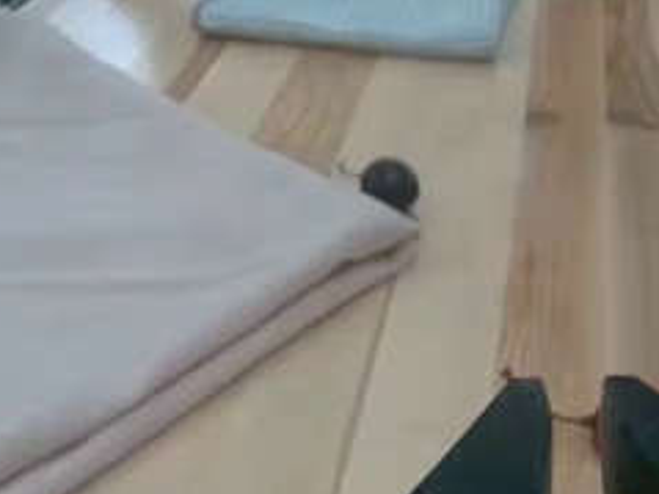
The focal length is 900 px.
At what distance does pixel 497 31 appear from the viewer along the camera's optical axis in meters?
0.510

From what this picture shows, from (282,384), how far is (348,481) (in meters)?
0.048

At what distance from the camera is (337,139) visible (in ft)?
1.460

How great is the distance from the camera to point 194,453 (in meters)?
0.294

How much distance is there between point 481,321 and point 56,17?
362 mm

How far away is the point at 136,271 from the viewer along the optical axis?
363mm

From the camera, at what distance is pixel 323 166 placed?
427 mm

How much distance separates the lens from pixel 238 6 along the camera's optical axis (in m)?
0.552

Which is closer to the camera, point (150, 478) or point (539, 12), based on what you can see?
point (150, 478)

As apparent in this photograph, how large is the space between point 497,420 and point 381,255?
10.80 inches

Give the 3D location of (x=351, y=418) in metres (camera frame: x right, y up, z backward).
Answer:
(0.008, -0.057, -0.301)

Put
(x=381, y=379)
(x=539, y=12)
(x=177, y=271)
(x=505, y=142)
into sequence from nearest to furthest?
(x=381, y=379) → (x=177, y=271) → (x=505, y=142) → (x=539, y=12)

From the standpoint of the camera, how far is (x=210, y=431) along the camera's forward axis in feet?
0.985

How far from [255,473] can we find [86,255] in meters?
0.130

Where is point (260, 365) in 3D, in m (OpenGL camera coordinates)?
(-0.023, -0.042, -0.323)

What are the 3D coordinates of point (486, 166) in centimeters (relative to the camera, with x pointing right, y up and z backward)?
(7.5, 3.8, -42.0)

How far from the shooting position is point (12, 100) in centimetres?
47.7

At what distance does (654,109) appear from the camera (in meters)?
0.457

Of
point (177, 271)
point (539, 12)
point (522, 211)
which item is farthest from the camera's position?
point (539, 12)

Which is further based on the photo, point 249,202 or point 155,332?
point 249,202

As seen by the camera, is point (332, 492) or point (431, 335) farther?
point (431, 335)

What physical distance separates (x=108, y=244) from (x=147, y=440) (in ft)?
0.337

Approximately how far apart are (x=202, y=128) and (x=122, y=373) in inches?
6.58
